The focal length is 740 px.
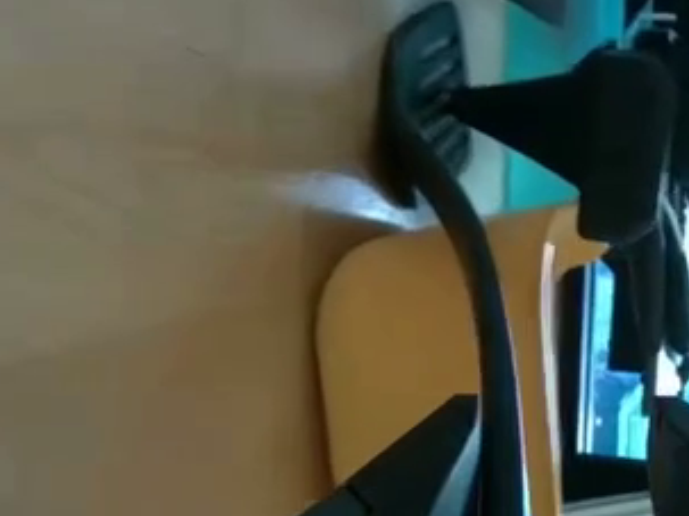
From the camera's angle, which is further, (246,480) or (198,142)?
(246,480)

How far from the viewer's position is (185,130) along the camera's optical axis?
0.190 meters

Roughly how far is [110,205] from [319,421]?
0.117m

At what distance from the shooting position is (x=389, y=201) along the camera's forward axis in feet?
0.980

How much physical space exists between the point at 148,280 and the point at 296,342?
0.069 metres

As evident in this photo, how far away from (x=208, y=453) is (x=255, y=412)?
2.2 cm

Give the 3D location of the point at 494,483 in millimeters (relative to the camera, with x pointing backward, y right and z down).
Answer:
(-94, 20, 30)

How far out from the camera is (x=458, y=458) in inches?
3.15

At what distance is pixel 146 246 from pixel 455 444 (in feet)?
0.377

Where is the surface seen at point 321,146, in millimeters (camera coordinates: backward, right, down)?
(-251, -6, -36)

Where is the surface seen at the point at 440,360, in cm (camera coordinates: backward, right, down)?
(-21.7, 2.9, 3.0)

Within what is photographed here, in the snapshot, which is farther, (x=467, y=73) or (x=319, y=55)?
(x=467, y=73)

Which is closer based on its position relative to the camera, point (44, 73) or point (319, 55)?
point (44, 73)

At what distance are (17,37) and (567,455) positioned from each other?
0.593 m

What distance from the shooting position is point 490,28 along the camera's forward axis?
401mm

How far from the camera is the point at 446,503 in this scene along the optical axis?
0.073 metres

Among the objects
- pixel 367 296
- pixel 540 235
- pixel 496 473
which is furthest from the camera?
pixel 367 296

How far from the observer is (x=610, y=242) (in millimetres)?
240

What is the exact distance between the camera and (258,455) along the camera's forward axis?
224 mm

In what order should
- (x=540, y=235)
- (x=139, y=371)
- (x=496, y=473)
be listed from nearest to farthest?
(x=496, y=473), (x=139, y=371), (x=540, y=235)

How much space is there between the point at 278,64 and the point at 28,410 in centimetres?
11.9

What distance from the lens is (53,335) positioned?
0.159 m

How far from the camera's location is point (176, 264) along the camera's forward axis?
19.0 centimetres
